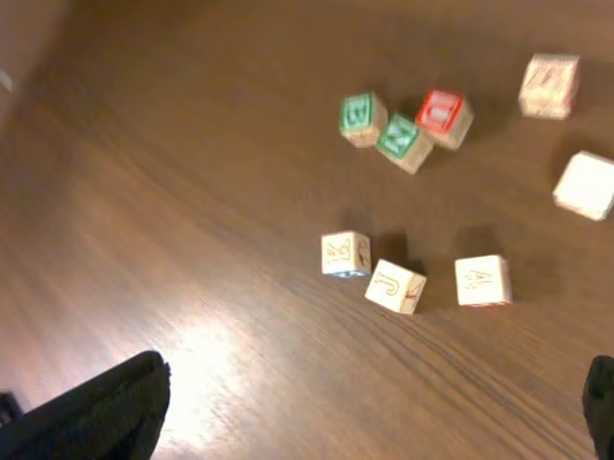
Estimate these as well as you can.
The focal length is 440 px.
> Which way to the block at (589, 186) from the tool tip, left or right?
My answer: right.
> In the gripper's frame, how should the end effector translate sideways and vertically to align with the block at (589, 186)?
Move 132 mm to the right and 24 mm down.
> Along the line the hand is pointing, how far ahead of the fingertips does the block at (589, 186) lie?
Around 184 mm to go.
